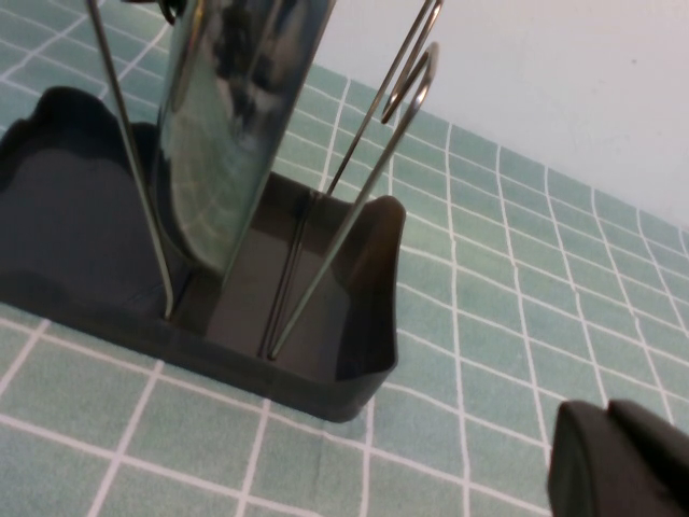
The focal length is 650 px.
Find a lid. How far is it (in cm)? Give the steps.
Pixel: (231, 129)
Opposite edges: (165, 94), (281, 139)
Size in pixels = √((281 − 165)² + (139 − 94)²) = 124 px
Actual size ≈ 3.7 cm
Distance = focal length × actual size ÷ size in pixels = 650 × 3.7 ÷ 124 = 19.4 cm
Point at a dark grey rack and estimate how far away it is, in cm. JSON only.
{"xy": [66, 217], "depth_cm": 32.2}
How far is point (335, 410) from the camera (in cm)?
29.3
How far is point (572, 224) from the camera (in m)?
0.542
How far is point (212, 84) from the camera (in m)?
0.183
